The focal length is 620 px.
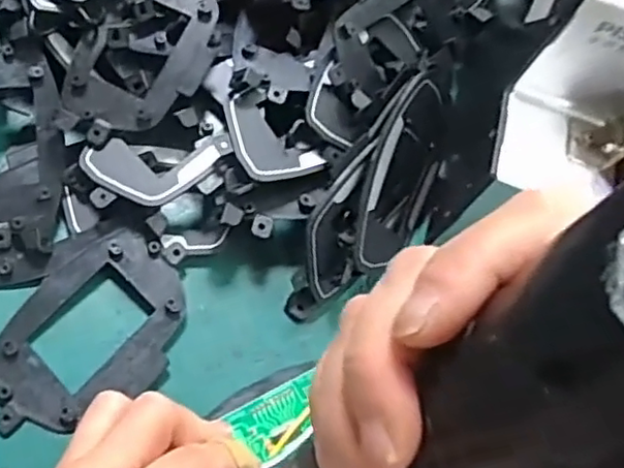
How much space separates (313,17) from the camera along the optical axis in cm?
36.3

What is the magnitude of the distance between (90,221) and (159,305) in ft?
0.19

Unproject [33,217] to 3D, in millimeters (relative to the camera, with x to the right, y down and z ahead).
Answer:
(-143, -7, 300)

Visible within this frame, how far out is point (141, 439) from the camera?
9.20 inches

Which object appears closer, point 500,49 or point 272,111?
point 272,111

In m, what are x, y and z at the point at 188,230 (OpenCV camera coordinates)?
(-0.066, -0.002, 0.325)

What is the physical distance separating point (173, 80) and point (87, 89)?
47mm

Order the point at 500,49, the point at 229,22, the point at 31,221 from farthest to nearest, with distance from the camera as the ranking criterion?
the point at 500,49
the point at 229,22
the point at 31,221

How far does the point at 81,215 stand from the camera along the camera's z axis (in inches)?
12.26

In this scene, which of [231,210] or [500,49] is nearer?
[231,210]

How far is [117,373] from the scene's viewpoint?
0.29m

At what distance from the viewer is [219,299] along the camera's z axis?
0.33 metres

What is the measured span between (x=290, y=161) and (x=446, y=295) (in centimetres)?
18.7

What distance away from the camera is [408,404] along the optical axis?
0.15 m

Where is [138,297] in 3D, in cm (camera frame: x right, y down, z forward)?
(-8.6, 3.1, 30.5)

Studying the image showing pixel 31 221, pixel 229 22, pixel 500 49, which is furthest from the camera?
pixel 500 49

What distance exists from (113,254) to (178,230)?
39 millimetres

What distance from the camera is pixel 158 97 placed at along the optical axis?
312 millimetres

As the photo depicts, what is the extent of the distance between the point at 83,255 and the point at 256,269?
91 millimetres

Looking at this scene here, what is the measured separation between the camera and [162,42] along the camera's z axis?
0.32 metres

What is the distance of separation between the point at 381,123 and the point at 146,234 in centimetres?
13.0

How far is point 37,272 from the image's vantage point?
296mm
